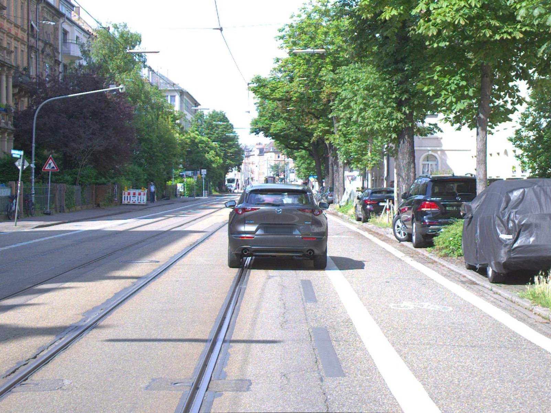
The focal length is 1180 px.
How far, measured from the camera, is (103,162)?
2897 inches

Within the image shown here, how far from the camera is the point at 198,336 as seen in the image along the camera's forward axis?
11.8 m

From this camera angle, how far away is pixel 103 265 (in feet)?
70.6

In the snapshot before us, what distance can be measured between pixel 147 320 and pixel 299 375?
13.1ft

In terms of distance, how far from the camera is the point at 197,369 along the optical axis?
9751 millimetres

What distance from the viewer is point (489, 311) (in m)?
14.8

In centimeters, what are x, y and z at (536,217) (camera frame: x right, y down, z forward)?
(405, 17, 1831)

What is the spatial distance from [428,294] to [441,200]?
445 inches

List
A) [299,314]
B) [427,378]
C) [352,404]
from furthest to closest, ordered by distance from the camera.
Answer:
[299,314], [427,378], [352,404]

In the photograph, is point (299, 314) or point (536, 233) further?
point (536, 233)

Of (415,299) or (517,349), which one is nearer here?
(517,349)

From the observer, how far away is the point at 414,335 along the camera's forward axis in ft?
40.3

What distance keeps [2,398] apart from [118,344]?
256 centimetres

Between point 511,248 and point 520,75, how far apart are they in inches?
359

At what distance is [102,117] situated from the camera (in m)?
71.5

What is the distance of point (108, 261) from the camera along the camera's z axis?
2261 centimetres

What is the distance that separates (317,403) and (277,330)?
4.10 metres

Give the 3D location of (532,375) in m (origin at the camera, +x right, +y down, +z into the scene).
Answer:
(2.17, 1.41, 9.91)

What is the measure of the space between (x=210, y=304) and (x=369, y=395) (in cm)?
640

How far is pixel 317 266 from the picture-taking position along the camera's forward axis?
21.7 meters

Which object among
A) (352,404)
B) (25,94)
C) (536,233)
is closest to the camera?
(352,404)

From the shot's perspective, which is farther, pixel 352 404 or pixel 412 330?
pixel 412 330

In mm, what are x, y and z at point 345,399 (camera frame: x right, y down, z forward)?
(502, 1365, 8387)
